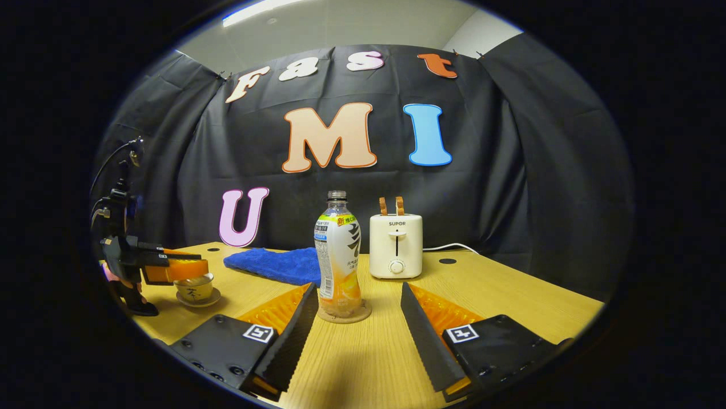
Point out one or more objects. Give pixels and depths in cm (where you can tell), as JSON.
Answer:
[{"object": "round cork coaster", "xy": [344, 313], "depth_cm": 23.1}, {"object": "teacup", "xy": [194, 289]}]

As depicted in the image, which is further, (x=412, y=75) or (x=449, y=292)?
(x=412, y=75)

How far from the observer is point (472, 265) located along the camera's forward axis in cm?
45.3

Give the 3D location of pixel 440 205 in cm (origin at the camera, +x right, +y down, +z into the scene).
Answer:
(28.7, 0.1, 64.2)

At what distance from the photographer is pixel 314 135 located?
719 mm

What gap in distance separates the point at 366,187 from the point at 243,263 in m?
0.509

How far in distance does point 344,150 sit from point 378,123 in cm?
19.3

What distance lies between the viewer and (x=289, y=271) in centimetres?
38.2

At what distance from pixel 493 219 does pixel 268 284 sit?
0.782 meters

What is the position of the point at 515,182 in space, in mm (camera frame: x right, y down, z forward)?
(613, -104, 548)

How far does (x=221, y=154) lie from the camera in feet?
2.574

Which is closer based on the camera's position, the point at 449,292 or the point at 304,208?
the point at 449,292

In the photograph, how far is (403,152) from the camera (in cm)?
67.1

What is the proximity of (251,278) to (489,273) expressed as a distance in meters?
0.603

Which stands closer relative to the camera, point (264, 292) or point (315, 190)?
point (264, 292)

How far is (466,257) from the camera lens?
539 millimetres

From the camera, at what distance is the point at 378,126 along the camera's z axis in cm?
69.0

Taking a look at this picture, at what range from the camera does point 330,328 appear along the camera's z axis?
20.8cm
